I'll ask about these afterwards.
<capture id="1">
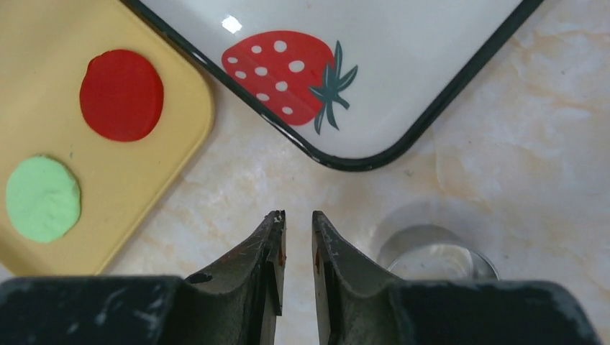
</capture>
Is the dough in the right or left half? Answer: left
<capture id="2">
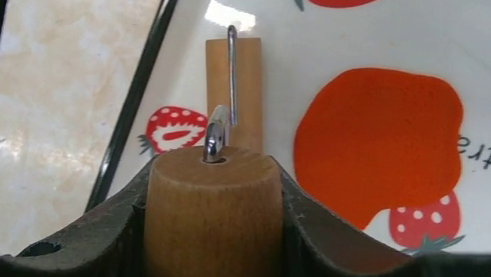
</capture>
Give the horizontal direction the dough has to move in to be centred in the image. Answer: left
